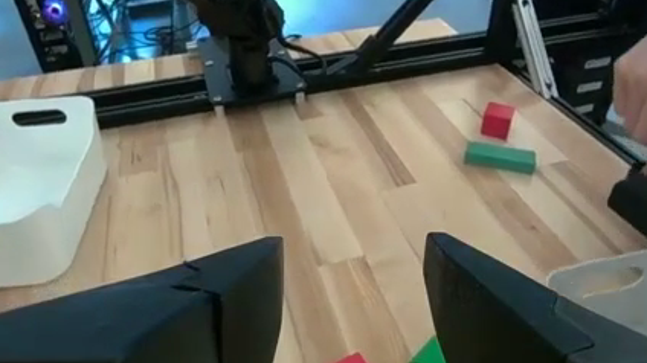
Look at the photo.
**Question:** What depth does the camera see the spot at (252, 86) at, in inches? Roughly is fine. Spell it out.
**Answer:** Twenty-five inches

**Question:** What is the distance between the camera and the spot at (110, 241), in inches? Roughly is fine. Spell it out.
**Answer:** Eighteen inches

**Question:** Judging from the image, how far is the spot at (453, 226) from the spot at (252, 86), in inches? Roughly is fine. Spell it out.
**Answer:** Thirteen inches

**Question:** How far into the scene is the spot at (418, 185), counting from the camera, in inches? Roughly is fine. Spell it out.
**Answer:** Twenty-one inches

